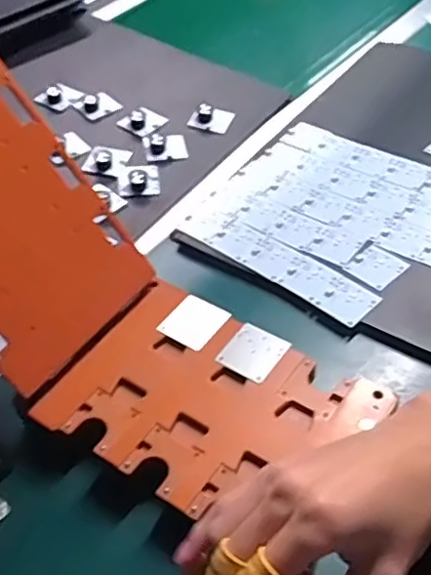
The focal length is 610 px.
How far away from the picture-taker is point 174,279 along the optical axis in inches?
25.42

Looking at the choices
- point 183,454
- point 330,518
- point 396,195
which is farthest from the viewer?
point 396,195

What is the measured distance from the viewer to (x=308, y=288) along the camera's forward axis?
0.57 m

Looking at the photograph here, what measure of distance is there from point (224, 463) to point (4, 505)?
17.1 centimetres

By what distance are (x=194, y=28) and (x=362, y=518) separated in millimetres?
1512

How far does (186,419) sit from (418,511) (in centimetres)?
21.0

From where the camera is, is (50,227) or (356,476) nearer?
(356,476)

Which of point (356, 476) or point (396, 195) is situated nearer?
point (356, 476)

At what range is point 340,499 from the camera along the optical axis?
0.27 m

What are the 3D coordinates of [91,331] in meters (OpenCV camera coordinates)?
(-0.102, 0.036, 0.504)

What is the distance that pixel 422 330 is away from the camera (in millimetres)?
522

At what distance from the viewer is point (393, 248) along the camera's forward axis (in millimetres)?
597

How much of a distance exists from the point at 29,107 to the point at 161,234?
20.1 centimetres

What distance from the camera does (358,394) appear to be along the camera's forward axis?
457 millimetres

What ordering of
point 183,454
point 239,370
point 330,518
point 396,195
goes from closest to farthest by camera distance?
point 330,518 < point 183,454 < point 239,370 < point 396,195

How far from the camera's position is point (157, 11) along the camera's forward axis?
1529 millimetres

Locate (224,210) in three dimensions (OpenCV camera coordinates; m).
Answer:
(0.010, -0.081, 0.658)

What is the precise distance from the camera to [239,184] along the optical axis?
0.68m

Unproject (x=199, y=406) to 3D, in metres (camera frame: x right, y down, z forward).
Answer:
(-0.012, 0.091, 0.464)

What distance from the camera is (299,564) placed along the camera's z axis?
0.868 feet

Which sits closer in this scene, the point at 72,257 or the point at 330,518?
the point at 330,518

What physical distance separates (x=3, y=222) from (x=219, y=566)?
0.31m

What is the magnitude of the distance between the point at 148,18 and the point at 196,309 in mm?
1217
